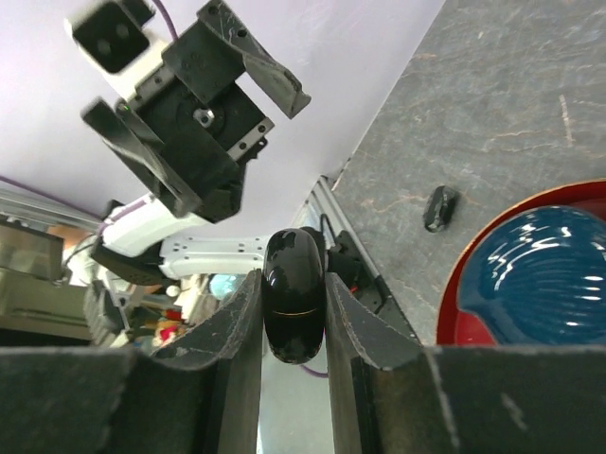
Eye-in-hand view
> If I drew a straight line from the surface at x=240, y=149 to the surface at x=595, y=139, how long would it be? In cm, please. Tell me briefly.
As the crow flies, the surface at x=240, y=149 to the surface at x=595, y=139 is 35.8 cm.
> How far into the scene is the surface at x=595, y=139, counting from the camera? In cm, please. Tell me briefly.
The camera sees the surface at x=595, y=139 at a depth of 37.2 cm.
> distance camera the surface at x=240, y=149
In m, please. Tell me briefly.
The surface at x=240, y=149 is at a depth of 0.285 m.
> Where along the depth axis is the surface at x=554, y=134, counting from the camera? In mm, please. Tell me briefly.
The distance from the camera to the surface at x=554, y=134 is 411 mm.
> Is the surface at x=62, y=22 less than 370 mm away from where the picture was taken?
No
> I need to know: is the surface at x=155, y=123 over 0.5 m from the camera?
No
